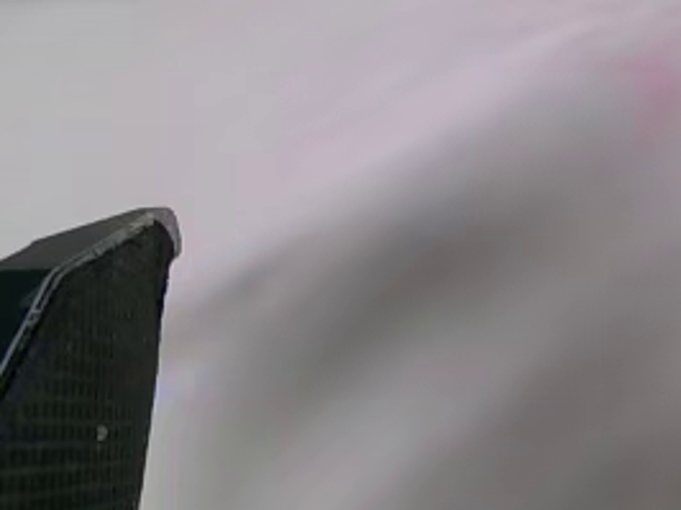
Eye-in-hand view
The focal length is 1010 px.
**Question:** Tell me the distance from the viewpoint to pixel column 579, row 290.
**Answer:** 15.5 centimetres

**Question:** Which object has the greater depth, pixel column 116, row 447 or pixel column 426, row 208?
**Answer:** pixel column 426, row 208

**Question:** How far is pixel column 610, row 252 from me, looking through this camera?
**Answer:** 15.8 centimetres

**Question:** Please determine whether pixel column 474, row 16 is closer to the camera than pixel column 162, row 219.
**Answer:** no

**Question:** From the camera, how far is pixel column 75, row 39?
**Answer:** 19.5 centimetres

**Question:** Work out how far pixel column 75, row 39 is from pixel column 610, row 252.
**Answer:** 10.8 centimetres

